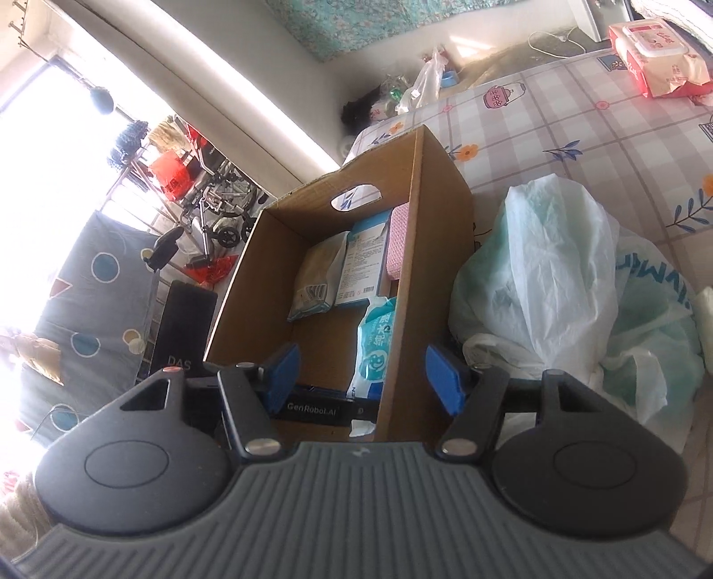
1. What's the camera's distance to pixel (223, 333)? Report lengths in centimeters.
39.9 centimeters.
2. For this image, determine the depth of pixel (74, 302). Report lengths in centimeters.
164.9 centimeters.
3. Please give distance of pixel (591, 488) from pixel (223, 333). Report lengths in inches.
16.6 inches.
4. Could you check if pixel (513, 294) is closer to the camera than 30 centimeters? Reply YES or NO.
YES.
